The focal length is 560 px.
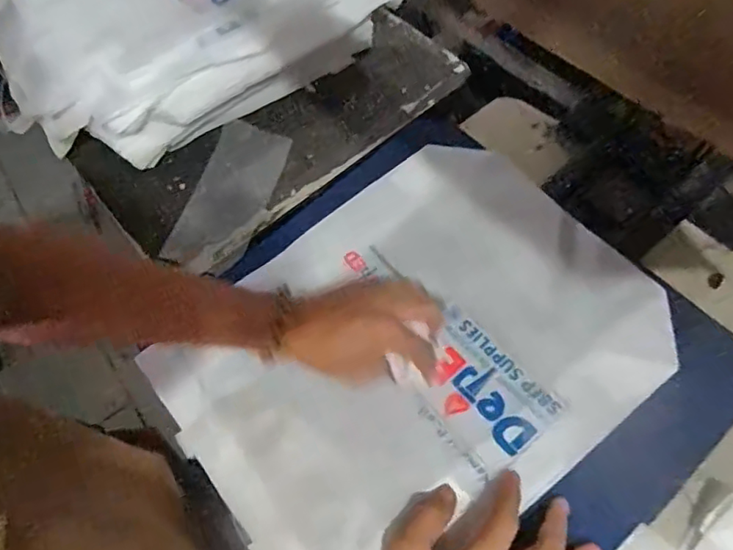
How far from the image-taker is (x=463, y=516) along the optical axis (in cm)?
47.3

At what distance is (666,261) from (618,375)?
267 millimetres

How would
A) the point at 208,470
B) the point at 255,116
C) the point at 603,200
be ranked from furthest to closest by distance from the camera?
1. the point at 255,116
2. the point at 603,200
3. the point at 208,470

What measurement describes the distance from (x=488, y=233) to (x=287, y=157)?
30.6cm

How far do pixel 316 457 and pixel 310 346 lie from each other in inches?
4.01

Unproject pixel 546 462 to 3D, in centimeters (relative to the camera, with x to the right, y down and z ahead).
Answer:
(13.7, 14.7, 49.3)

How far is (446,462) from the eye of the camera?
0.493m

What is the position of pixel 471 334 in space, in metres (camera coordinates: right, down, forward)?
(0.090, 0.052, 0.533)

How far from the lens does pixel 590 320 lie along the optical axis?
21.36 inches

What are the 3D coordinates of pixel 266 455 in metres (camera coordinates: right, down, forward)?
(-0.088, 0.154, 0.489)

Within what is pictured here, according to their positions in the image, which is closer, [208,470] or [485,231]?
[208,470]

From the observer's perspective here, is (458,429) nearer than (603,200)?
Yes

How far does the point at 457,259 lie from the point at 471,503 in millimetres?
211

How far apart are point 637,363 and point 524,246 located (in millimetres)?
131

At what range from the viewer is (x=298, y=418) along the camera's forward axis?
0.498 m

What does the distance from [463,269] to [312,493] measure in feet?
0.803

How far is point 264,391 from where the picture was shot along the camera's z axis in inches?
19.81

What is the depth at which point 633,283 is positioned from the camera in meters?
0.556

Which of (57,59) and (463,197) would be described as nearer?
(463,197)

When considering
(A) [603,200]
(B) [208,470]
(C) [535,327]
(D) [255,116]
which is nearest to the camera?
(B) [208,470]

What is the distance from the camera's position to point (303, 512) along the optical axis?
0.475 metres

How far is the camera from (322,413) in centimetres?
50.0

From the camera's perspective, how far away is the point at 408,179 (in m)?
0.556
